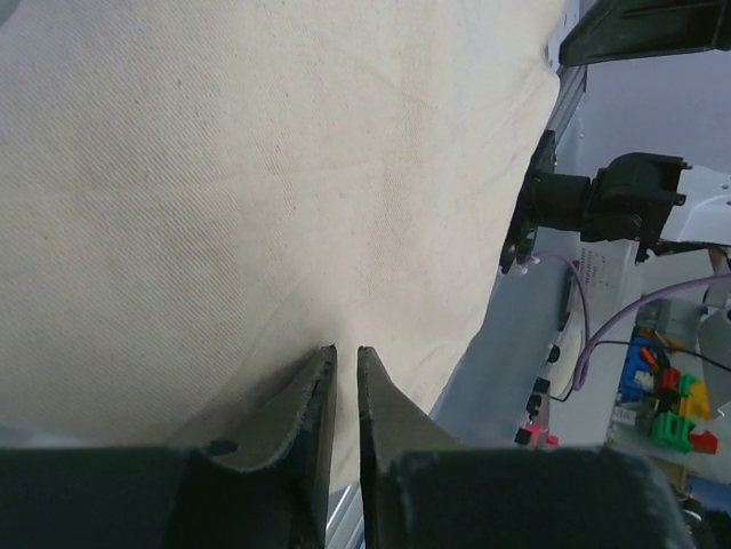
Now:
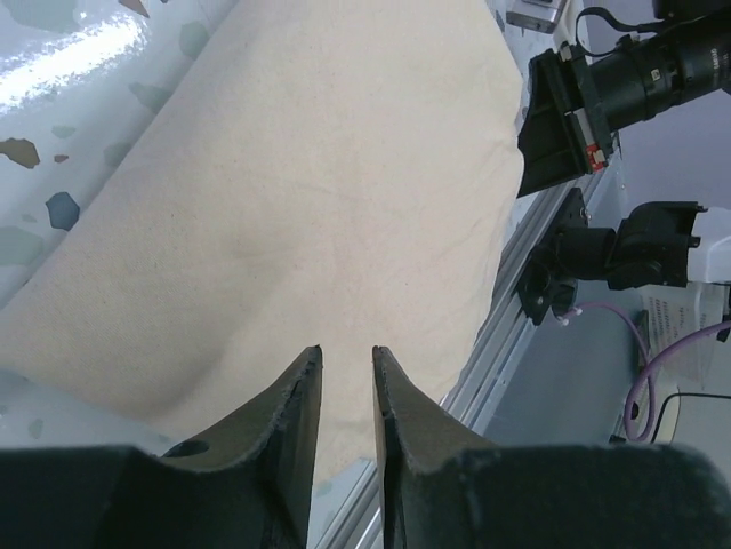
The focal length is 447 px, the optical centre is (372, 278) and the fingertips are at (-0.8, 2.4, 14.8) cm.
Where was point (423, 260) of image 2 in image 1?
[462, 193]
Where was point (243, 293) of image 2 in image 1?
[276, 231]
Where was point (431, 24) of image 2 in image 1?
out of view
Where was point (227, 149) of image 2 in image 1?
out of view
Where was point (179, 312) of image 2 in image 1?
[187, 261]
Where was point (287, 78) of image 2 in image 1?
out of view
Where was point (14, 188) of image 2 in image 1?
out of view
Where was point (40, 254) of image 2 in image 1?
out of view
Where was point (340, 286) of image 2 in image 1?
[383, 226]
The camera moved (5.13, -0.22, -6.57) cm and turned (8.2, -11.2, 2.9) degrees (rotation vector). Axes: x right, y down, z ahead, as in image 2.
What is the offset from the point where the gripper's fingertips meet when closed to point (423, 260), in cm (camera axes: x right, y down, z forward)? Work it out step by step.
Same point in image 1: (462, 193)
Lens distortion: small
Without the rotation = (462, 193) rotated by (-8.2, 11.2, -2.9) degrees = (552, 248)
Disparity in x = 552 − 423 = 129 px
Pixels from centre = 552 − 372 = 180 px
Depth = (focal length × move right − pixels from centre × move ahead) ÷ disparity = (447 × 5.13 − 180 × (-6.57)) ÷ 129 = (2293.11 − (-1182.6)) ÷ 129 = 3475.71 ÷ 129 = 26.9 cm
Right of the camera = (x − centre x) × depth ÷ focal length = (423 − 372) × 26.9 ÷ 447 = 3.1 cm
Down from the camera = (y − centre y) × depth ÷ focal length = (260 − 278) × 26.9 ÷ 447 = -1.1 cm
Offset = (right, down, depth) − fingertips = (3.1, -1.1, 26.9) − (-0.8, 2.4, 14.8) = (3.9, -3.5, 12.1) cm
Between the fingers? no
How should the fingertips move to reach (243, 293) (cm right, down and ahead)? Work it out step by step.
Same point in image 1: (276, 231)
Lens distortion: small
Without the rotation = (276, 231) rotated by (-8.2, 11.2, -2.9) degrees = (365, 298)
Disparity in x = 365 − 243 = 122 px
Pixels from centre = 365 − 372 = -7 px
Depth = (focal length × move right − pixels from centre × move ahead) ÷ disparity = (447 × 5.13 − (-7) × (-6.57)) ÷ 122 = (2293.11 − 45.99) ÷ 122 = 2247.12 ÷ 122 = 18.4 cm
Right of the camera = (x − centre x) × depth ÷ focal length = (243 − 372) × 18.4 ÷ 447 = -5.3 cm
Down from the camera = (y − centre y) × depth ÷ focal length = (293 − 278) × 18.4 ÷ 447 = 0.6 cm
Offset = (right, down, depth) − fingertips = (-5.3, 0.6, 18.4) − (-0.8, 2.4, 14.8) = (-4.5, -1.8, 3.6) cm
Between the fingers? no
